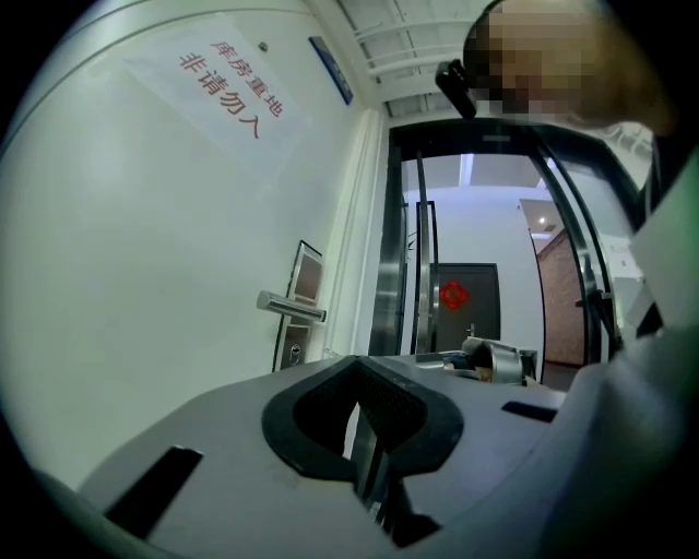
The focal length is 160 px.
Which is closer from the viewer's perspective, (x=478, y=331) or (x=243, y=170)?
(x=243, y=170)

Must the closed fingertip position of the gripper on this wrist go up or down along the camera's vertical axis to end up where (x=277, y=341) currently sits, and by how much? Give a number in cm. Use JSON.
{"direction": "down", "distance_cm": 5.2}

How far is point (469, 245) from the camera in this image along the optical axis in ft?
9.596

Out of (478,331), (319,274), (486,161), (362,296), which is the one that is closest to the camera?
(319,274)

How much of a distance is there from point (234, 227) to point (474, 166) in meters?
5.184

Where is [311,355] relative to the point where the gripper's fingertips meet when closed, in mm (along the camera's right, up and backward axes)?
(-86, -103, -201)

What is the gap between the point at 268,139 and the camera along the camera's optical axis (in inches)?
8.24

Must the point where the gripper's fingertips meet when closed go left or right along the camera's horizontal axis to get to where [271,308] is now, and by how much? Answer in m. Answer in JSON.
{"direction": "left", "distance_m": 0.095}

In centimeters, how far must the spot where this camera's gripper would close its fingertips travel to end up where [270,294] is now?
11.9

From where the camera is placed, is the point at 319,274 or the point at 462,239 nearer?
the point at 319,274

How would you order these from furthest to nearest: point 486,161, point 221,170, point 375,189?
point 486,161 → point 375,189 → point 221,170

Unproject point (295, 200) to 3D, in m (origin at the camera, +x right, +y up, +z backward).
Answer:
(-0.104, 0.147, -0.285)

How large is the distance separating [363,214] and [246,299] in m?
0.369

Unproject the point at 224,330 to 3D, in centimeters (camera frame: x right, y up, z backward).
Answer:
(-16.2, -6.7, -17.7)

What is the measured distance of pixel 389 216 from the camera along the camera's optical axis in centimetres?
75.6

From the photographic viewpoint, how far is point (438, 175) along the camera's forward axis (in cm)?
343.7

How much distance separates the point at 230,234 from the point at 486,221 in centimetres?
437.0

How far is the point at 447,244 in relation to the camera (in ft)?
10.101

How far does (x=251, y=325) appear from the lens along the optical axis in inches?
8.43

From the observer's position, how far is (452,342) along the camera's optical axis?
2.514m

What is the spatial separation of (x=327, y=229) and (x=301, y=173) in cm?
13.6

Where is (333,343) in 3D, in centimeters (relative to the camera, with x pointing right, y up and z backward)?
(-3.6, -14.0, -33.9)

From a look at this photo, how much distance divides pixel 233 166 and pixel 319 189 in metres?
0.203

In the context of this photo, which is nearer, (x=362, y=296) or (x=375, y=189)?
(x=362, y=296)

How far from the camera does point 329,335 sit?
1.091 feet

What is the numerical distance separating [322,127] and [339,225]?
27.1 cm

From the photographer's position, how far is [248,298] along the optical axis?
0.211m
